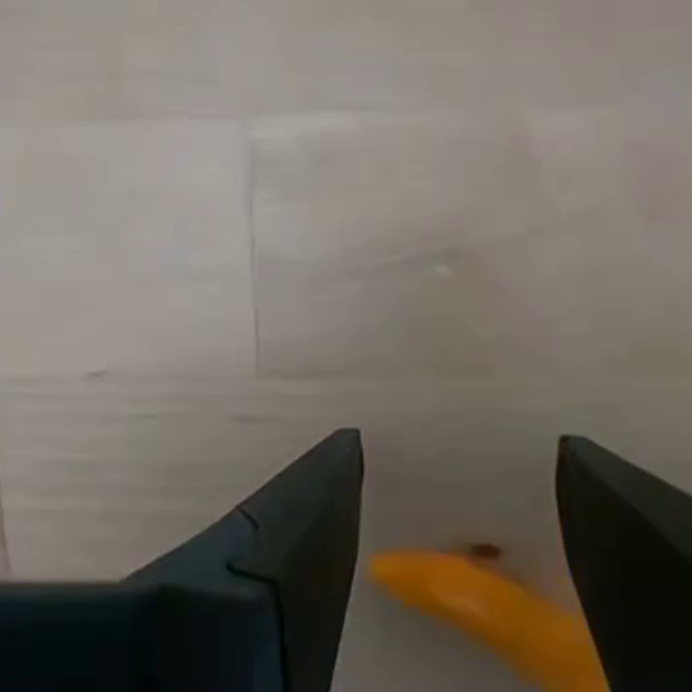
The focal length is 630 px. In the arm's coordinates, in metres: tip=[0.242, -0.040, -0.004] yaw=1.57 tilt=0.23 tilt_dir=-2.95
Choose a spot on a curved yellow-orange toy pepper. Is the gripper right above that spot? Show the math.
Curved yellow-orange toy pepper: at (444, 585)
Where the gripper would land: (466, 445)
Error right in the image ≈ -0.004 m
Error up in the image ≈ -0.024 m
Image right, in the arm's axes = (cos(yaw), sin(yaw)) = (cos(1.57), sin(1.57)) = (0.001, 1.000)
Image up, in the arm's axes = (-sin(yaw), cos(yaw)) = (-1.000, 0.001)
Move = error right * image right + error up * image up = -0.004 * (0.001, 1.000) + (-0.024) * (-1.000, 0.001) = (0.024, -0.004) m
Target = tip + move = (0.242, -0.040) + (0.024, -0.004) = (0.266, -0.044) m
Length of the move = sqrt(0.024^2 + (-0.004)^2) = 0.024 m
Lined up (within 0.02 m)? 0.024 >= 0.02, so no
